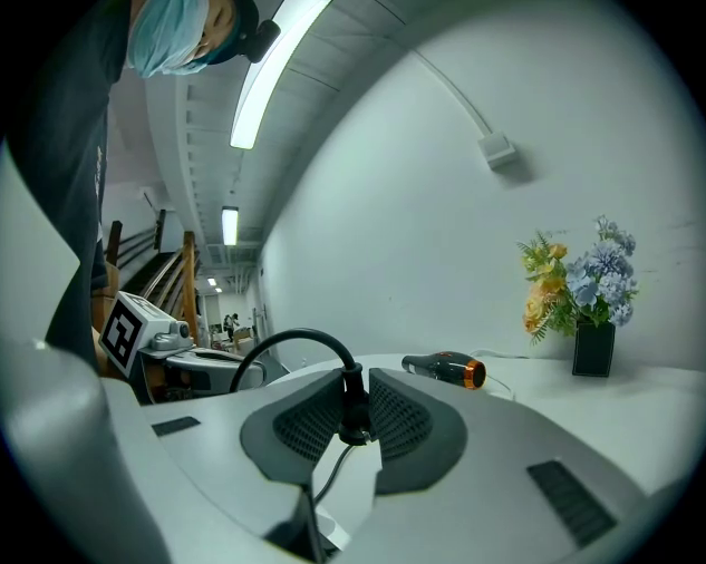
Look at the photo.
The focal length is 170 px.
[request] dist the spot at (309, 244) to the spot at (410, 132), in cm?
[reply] Looks like 109.2 cm.
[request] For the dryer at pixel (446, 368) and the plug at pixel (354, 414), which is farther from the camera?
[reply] Looks like the dryer.
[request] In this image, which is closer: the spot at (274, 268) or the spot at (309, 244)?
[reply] The spot at (309, 244) sits closer.
